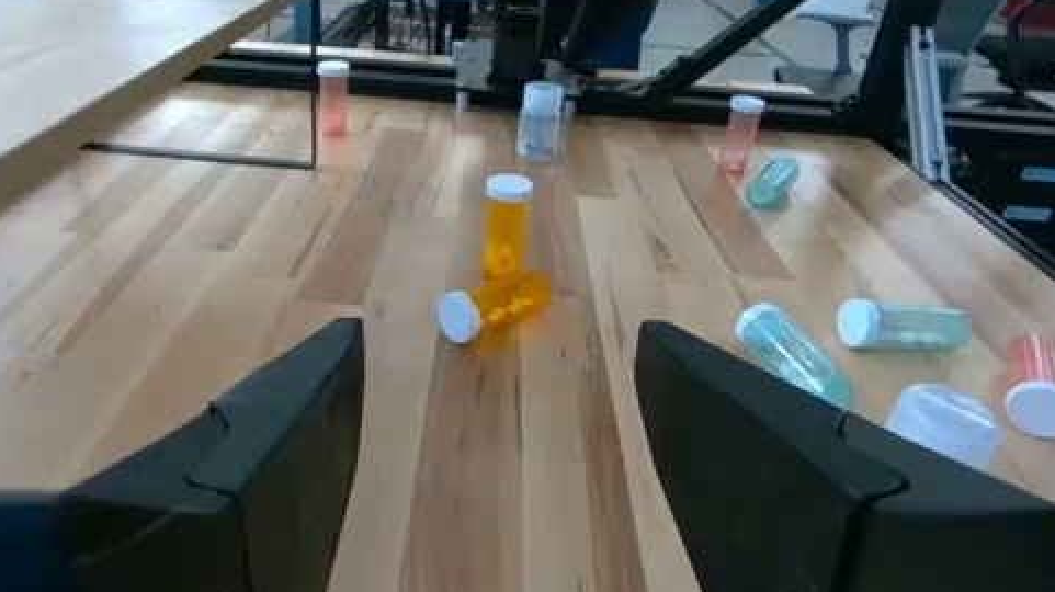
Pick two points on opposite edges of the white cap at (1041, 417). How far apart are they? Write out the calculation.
Real span ~ 2.7 cm
Endpoints: (1041, 382), (1041, 437)
Span in pixels = 437 - 382 = 55 px
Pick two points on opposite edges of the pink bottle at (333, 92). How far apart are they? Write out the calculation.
Real span ~ 6.7 cm
Endpoints: (333, 60), (333, 137)
Span in pixels = 137 - 60 = 77 px
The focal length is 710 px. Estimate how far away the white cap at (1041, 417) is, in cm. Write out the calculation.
Distance = focal length * real span / span in pixels = 710 * 2.7 / 55 = 34.9 cm
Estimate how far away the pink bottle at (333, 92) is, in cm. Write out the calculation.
Distance = focal length * real span / span in pixels = 710 * 6.7 / 77 = 61.8 cm
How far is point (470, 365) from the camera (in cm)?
36.2
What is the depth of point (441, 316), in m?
0.380
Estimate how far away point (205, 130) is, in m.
0.630
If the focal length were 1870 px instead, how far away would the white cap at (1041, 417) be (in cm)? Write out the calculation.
Distance = focal length * real span / span in pixels = 1870 * 2.7 / 55 = 91.8 cm
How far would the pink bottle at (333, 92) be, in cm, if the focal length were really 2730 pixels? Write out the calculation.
Distance = focal length * real span / span in pixels = 2730 * 6.7 / 77 = 237.5 cm
